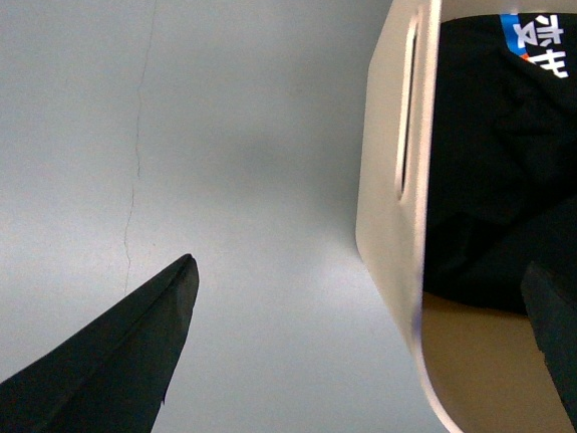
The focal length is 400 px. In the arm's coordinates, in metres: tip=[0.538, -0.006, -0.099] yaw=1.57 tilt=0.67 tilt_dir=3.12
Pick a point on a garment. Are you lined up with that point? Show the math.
Garment: at (536, 177)
Going straight down, the gripper lands at: (323, 260)
Gap right in the picture ≈ 0.157 m
Gap up in the picture ≈ 0.065 m
Picture right, in the arm's axes = (cos(yaw), sin(yaw)) = (cos(1.57), sin(1.57)) = (0.001, 1.000)
Picture up, in the arm's axes = (-sin(yaw), cos(yaw)) = (-1.000, 0.001)
Move = gap right × picture right + gap up × picture up = 0.157 × (0.001, 1.000) + 0.065 × (-1.000, 0.001) = (-0.065, 0.157) m
Target = tip + move = (0.538, -0.006) + (-0.065, 0.157) = (0.473, 0.151) m
Length of the move = √((-0.065)² + 0.157²) = 0.170 m
Lined up (within 0.02 m)? 0.170 ≥ 0.02, so no
